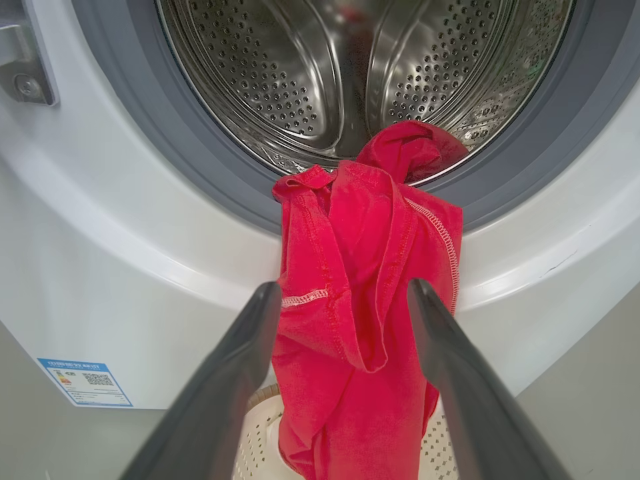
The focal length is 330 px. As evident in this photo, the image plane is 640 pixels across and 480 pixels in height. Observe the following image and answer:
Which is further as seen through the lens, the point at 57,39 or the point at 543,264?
the point at 543,264

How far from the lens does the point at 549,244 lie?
25.4 centimetres

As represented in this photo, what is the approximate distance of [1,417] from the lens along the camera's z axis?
40.7cm

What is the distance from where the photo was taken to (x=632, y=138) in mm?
201

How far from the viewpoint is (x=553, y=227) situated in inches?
9.67

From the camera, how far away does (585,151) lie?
8.60 inches

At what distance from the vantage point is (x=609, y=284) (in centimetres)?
25.2

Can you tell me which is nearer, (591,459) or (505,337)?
(505,337)

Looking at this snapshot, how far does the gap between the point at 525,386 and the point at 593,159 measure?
0.943 feet

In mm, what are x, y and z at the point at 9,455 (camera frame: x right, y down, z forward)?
(-361, 249, 380)

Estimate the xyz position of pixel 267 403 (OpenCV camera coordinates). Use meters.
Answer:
(-0.055, 0.170, 0.337)

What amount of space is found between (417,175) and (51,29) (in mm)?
271

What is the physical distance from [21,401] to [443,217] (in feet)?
1.816

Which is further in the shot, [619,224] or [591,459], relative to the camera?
[591,459]

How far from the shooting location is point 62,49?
18.8 centimetres

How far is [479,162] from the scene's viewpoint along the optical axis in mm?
300

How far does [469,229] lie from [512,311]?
0.100 metres
